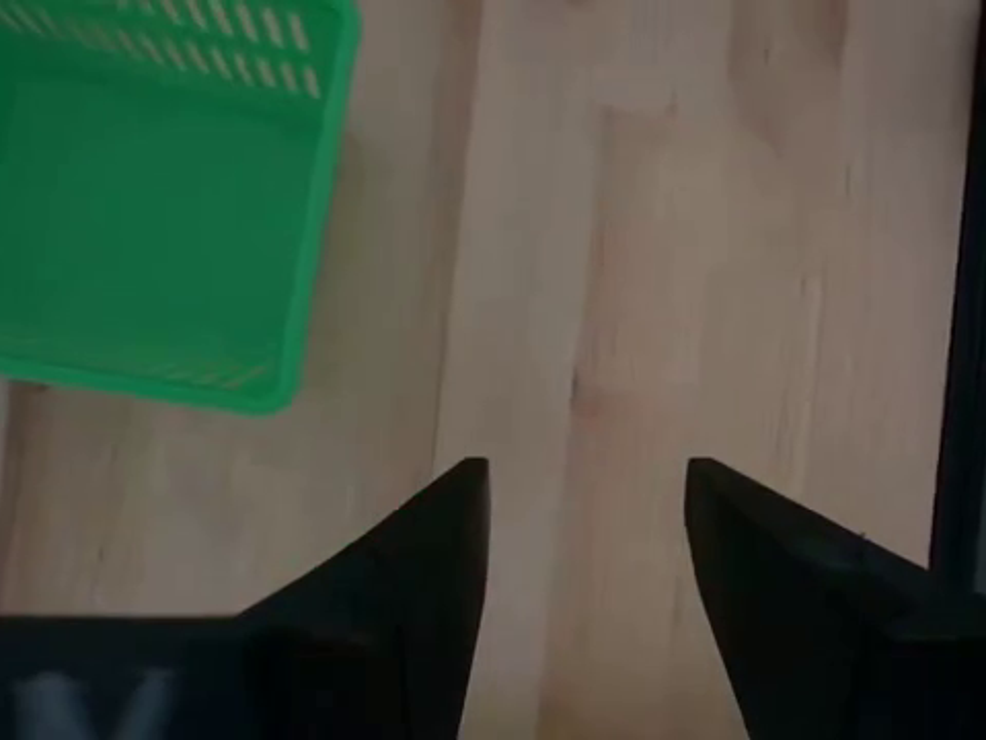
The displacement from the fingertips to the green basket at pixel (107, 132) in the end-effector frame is 14.6 centimeters left, 5.7 centimeters up and 12.6 centimeters forward.
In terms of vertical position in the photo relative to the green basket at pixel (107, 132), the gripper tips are further down.
